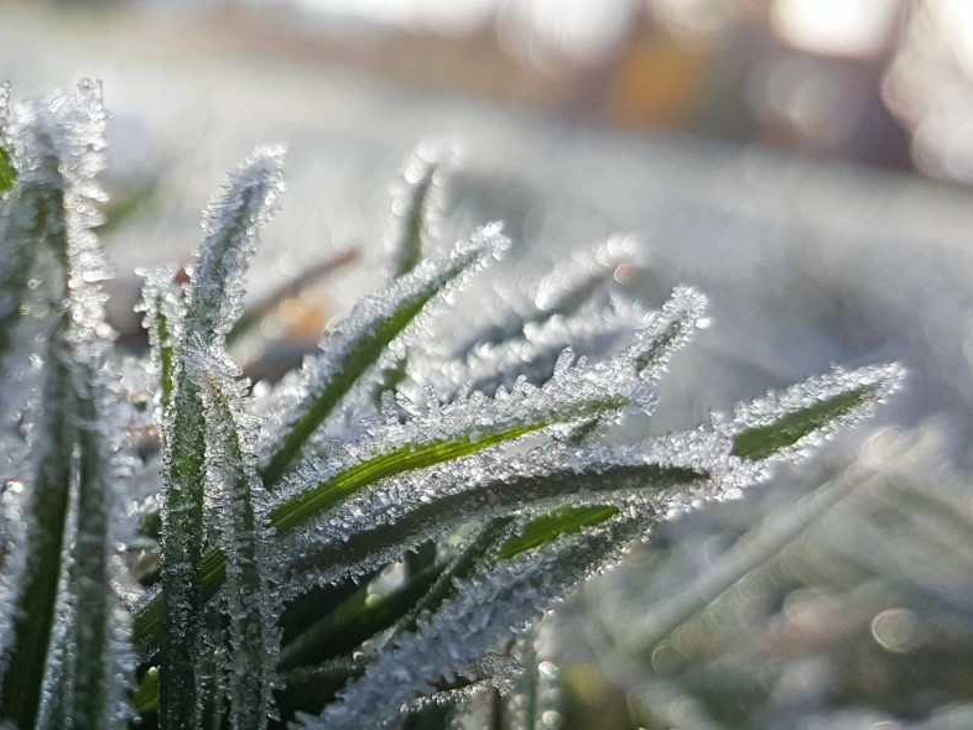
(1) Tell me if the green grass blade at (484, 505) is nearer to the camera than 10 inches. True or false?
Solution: true
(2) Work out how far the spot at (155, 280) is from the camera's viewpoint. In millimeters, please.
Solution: 130 millimeters
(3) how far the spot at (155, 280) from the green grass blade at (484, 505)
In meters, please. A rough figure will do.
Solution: 0.03 meters
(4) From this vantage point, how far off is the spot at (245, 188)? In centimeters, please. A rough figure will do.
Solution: 13 centimeters
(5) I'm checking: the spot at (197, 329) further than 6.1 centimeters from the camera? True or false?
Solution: true
